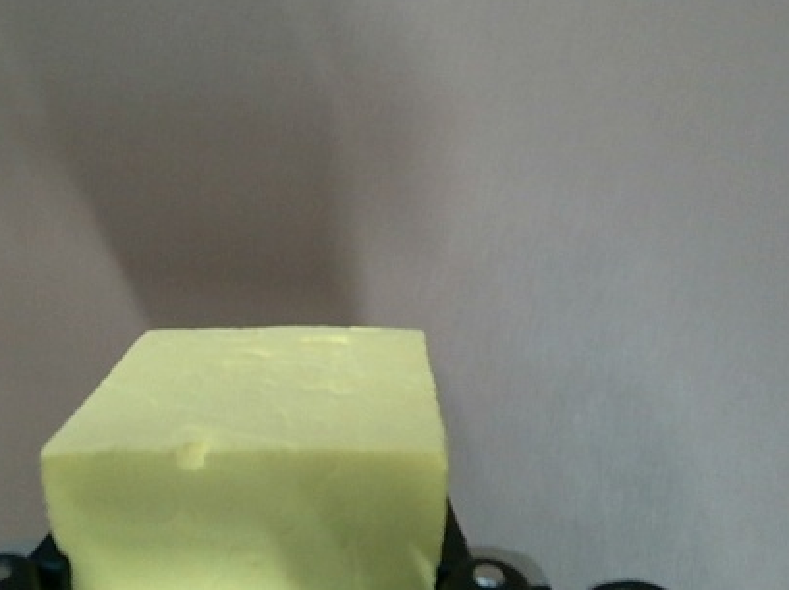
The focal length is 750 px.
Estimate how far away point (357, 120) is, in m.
0.218
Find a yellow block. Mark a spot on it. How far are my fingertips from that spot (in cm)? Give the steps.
Where the fingertips would meet: at (271, 528), depth ≈ 16.4 cm
Yellow block: at (245, 486), depth ≈ 11.2 cm
Ahead = object depth − fingertip depth = 11.2 − 16.4 = -5.2 cm
Right of the fingertips ≈ -0.1 cm
Down from the fingertips ≈ -2.6 cm
Straight-line distance = √(ahead² + right² + down²) = √((-5.2)² + (-0.1)² + (-2.6)²) = 5.8 cm
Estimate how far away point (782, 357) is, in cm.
22.0
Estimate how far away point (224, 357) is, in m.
0.152
